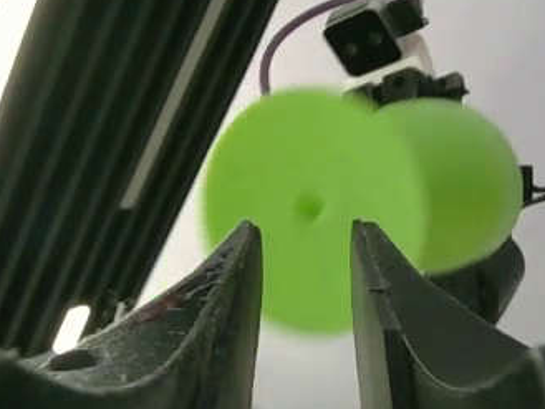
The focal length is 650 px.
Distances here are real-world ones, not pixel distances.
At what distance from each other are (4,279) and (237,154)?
8.883ft

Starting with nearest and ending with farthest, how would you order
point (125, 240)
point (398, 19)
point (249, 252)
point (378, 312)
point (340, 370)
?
point (378, 312) → point (249, 252) → point (398, 19) → point (340, 370) → point (125, 240)

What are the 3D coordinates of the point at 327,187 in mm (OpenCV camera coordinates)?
(17, -5, 195)

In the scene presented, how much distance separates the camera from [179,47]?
2.71 meters

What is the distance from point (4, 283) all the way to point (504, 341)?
9.360ft

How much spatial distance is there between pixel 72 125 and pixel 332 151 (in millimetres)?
2457

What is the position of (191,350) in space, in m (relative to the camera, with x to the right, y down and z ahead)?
(-0.009, 0.017, 0.079)

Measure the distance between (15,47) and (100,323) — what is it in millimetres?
1796

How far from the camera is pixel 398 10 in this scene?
385mm

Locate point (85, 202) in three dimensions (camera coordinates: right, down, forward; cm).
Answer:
(-79.8, -1.3, 287.3)

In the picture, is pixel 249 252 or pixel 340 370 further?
pixel 340 370

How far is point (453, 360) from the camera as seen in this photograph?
0.235 ft

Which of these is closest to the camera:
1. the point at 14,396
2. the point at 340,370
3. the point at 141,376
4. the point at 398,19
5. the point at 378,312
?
the point at 14,396

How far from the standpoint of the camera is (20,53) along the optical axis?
2.15m

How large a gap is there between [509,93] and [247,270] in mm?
754

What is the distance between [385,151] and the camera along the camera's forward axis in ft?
0.62

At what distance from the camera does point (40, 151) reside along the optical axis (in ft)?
8.16

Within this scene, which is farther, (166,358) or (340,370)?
(340,370)

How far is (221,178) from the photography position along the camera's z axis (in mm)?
210

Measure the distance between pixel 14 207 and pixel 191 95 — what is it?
88.3 cm

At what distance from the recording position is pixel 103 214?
3004 mm

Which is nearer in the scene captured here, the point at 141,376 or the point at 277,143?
the point at 141,376

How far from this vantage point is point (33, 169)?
2518mm
